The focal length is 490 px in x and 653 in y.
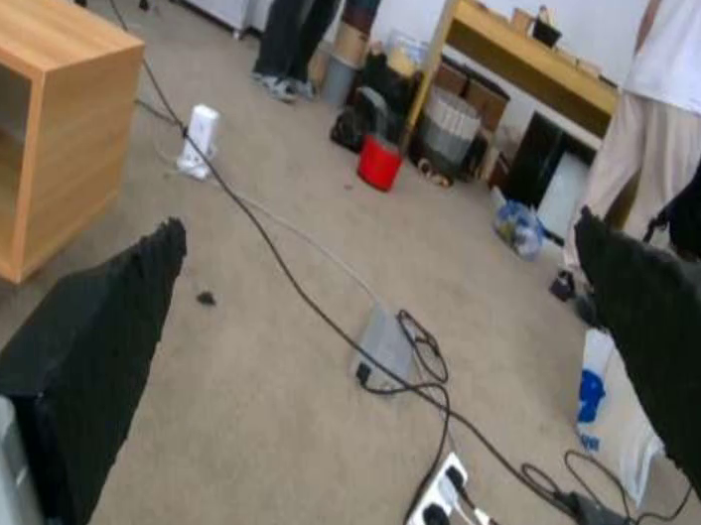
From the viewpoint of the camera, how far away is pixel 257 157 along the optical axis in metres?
1.896

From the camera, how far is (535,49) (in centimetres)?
254.8

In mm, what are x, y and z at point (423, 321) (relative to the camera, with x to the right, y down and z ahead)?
(228, 136, 1525)

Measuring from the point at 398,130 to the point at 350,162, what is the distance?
268 millimetres

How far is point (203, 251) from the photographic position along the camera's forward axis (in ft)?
4.132

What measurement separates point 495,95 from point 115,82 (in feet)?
9.683

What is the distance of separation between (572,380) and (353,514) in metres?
1.112

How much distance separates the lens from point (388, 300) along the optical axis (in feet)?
4.993

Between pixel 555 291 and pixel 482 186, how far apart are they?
1.059m

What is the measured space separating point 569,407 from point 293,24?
199.8 cm

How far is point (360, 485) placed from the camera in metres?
0.927

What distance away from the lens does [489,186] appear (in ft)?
10.950

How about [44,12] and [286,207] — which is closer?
[44,12]

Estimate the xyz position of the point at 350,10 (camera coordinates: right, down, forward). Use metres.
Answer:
(-0.003, -1.186, 2.978)

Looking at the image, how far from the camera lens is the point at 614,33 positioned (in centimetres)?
349.5

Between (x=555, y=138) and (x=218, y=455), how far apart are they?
8.189 feet

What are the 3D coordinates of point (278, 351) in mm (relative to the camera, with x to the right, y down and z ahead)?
(-164, 151, 1101)

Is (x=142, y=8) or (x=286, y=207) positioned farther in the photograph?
(x=142, y=8)

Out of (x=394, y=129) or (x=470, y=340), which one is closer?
(x=470, y=340)

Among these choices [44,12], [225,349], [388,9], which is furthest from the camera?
[388,9]

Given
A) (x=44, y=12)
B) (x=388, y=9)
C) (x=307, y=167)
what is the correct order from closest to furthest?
(x=44, y=12) → (x=307, y=167) → (x=388, y=9)

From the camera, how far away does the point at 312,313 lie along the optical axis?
4.211 ft

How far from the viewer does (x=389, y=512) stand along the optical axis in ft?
2.992
